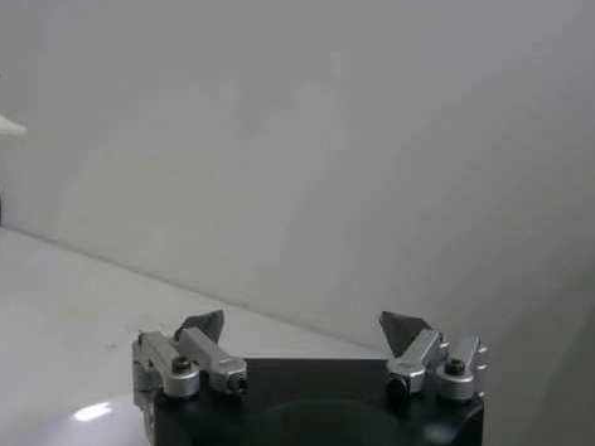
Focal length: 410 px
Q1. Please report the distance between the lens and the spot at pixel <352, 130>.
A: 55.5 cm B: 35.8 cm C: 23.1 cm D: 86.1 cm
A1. A

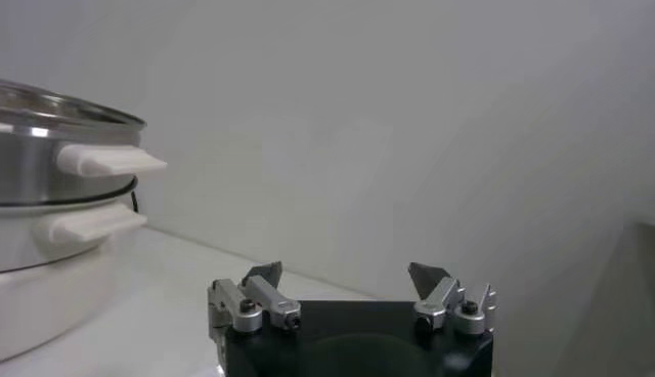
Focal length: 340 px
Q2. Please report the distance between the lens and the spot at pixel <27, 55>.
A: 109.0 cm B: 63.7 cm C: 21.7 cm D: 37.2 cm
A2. B

